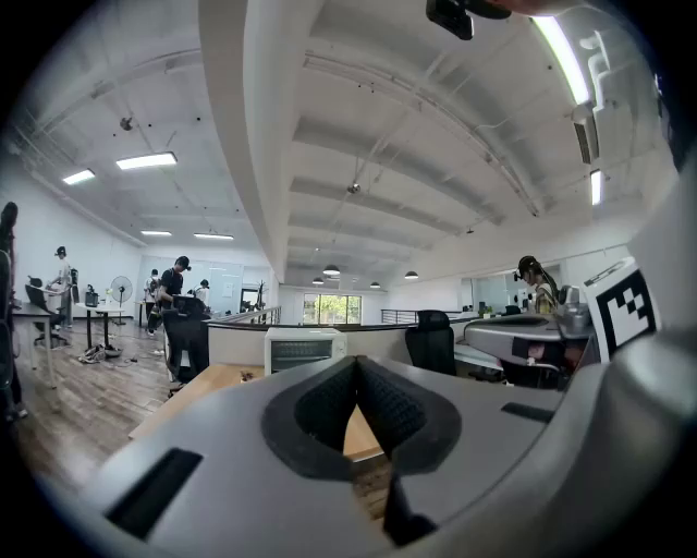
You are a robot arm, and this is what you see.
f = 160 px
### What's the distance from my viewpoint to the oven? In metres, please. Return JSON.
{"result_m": 0.99}

